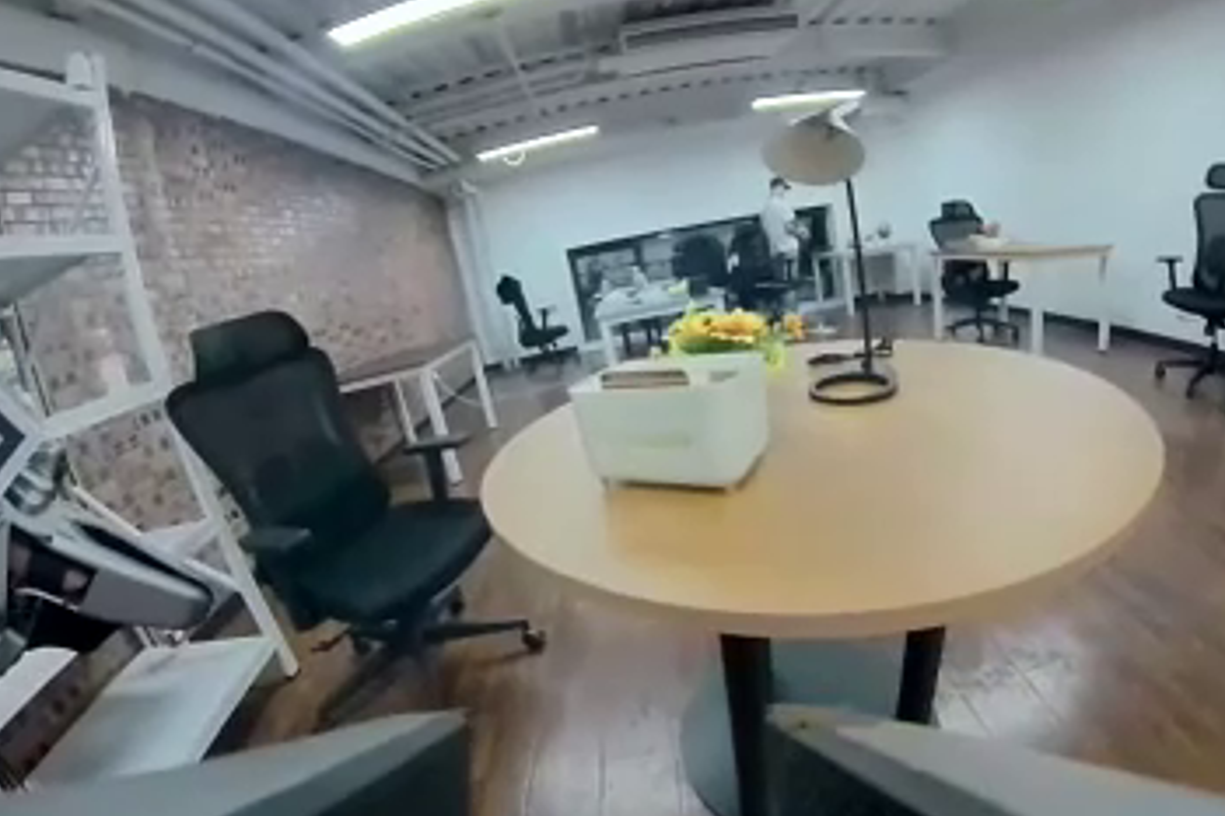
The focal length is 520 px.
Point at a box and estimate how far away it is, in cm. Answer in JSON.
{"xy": [673, 425], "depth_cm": 53.6}
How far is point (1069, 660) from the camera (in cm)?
98.3
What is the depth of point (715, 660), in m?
1.32
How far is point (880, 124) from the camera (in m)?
4.93
